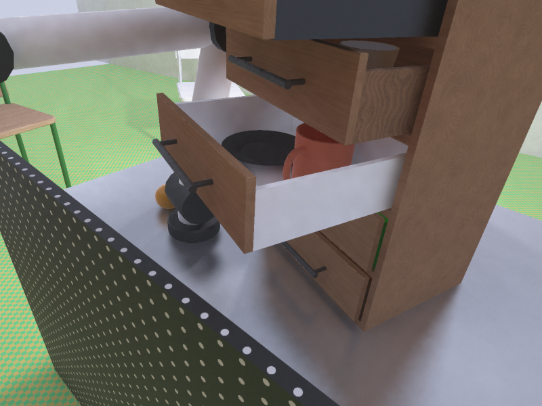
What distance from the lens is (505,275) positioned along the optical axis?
830 mm

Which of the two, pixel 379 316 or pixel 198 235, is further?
pixel 198 235

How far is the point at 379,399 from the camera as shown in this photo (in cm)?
56.6

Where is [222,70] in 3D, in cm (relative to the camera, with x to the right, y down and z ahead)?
(-9.4, -25.8, 72.1)

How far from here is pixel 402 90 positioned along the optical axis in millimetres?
450

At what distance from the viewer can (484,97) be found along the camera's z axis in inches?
20.06

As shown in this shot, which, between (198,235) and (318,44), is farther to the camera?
(198,235)

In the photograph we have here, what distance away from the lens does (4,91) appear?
2.085 metres

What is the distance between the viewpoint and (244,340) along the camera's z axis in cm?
35.3

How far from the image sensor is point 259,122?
0.758 m

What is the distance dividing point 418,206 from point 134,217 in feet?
2.225

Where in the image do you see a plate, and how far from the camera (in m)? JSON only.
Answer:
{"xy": [260, 147], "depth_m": 0.711}

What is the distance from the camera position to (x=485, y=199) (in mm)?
664

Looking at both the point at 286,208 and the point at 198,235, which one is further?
the point at 198,235

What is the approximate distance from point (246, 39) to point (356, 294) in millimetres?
461

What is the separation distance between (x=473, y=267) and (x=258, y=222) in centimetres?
64.0

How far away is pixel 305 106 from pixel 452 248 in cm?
41.2

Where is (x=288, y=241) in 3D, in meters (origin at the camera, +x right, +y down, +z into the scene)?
(0.038, 0.086, 0.823)
